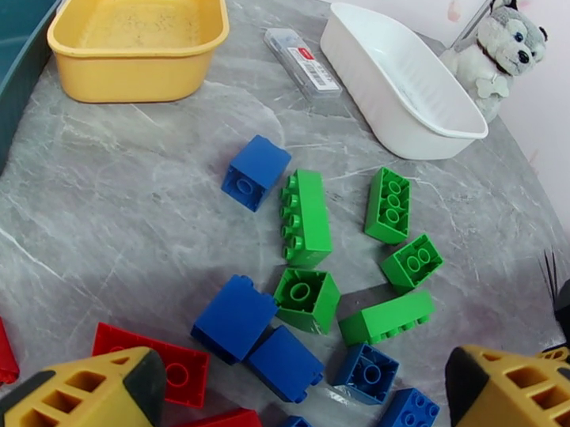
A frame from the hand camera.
forward end effector travel left to the loose legos (metres): 0.132
the loose legos lateral displacement relative to the gripper (metres): left 0.003
